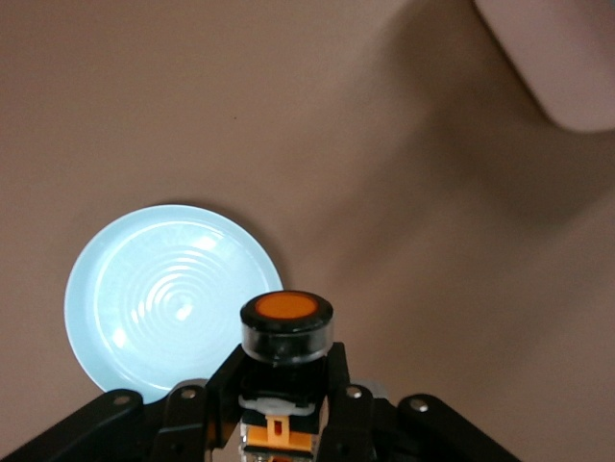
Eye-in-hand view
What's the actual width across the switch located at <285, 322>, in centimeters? Somewhere near 2.9 cm.
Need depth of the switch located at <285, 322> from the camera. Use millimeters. Roughly 119 mm from the viewpoint.
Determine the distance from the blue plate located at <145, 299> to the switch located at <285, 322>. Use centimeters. Estimated: 24.6 cm.
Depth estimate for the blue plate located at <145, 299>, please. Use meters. Roughly 0.322 m.
